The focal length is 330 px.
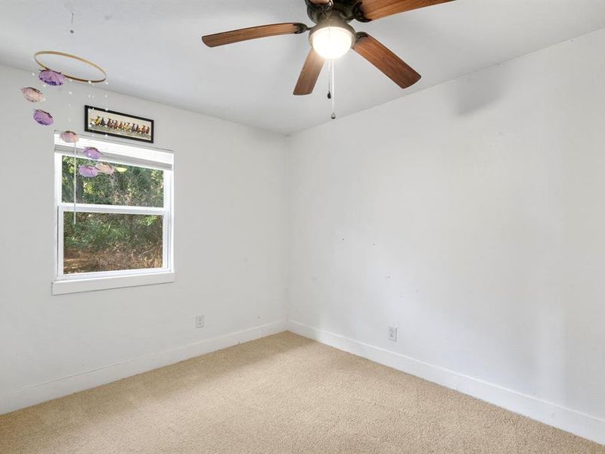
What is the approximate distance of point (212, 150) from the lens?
340cm

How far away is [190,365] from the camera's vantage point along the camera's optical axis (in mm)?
3067

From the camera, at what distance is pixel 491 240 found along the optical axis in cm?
235

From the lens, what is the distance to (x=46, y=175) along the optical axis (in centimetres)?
251

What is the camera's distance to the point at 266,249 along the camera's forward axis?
12.7 feet

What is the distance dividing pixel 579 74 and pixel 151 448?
335 cm

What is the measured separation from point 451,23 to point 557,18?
0.57 meters

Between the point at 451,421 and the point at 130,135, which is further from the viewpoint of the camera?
the point at 130,135

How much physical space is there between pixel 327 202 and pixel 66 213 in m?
2.29

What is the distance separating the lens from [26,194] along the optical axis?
7.98 feet

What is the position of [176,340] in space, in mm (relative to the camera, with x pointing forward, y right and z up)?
(3167, -1170, -1056)

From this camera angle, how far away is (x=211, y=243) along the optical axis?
341 cm

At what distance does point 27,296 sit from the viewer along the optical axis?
2428 mm

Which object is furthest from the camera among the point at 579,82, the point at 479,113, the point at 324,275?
the point at 324,275

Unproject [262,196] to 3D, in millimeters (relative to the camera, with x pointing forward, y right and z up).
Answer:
(3824, -455, 348)

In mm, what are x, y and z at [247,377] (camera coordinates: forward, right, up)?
(2782, -449, -1247)

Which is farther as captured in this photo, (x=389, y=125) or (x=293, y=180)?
(x=293, y=180)

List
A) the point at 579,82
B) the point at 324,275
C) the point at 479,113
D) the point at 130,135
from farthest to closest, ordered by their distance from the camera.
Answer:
1. the point at 324,275
2. the point at 130,135
3. the point at 479,113
4. the point at 579,82

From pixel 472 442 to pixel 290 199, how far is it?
287cm

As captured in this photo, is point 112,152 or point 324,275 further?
point 324,275

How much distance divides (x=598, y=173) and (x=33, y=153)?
3704mm

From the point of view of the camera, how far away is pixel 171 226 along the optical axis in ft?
10.4

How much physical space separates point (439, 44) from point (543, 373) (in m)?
2.20
